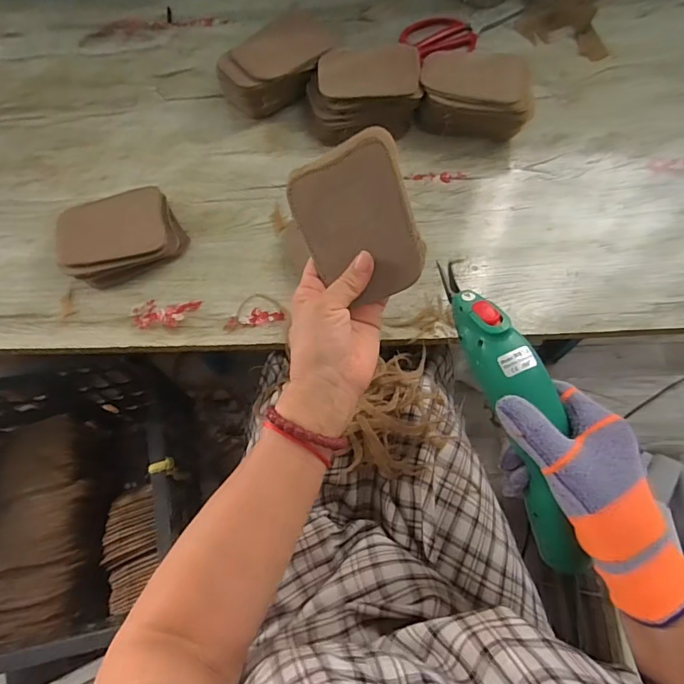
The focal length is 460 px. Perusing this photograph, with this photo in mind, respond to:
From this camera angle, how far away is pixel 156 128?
0.620 meters

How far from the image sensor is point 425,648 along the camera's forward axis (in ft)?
0.942

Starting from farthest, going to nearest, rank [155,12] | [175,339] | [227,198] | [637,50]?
1. [155,12]
2. [637,50]
3. [227,198]
4. [175,339]

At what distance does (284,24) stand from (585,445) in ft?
2.039

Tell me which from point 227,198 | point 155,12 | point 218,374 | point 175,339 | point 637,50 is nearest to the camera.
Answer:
point 175,339

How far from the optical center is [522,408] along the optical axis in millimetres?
300

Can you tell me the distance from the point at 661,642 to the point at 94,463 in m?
0.700

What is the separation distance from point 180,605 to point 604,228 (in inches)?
22.01

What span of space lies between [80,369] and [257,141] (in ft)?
1.231

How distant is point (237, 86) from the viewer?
580mm

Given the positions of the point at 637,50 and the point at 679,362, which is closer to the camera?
the point at 637,50

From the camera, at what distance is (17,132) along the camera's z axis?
0.612 m

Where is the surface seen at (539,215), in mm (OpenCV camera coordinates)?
(233, -149, 547)

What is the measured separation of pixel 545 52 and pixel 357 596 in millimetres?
737

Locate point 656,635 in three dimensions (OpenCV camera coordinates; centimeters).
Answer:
(18.4, 17.2, 27.2)

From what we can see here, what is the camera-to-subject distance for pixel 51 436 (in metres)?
0.699

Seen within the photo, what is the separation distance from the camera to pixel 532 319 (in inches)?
19.63

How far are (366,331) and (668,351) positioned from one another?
0.965 m

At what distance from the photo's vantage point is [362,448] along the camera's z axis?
17.16 inches

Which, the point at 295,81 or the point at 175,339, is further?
the point at 295,81

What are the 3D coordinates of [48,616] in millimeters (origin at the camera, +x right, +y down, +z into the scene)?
(-384, 359, 607)

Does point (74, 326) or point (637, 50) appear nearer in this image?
point (74, 326)

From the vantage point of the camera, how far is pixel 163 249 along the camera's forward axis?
50.5 centimetres
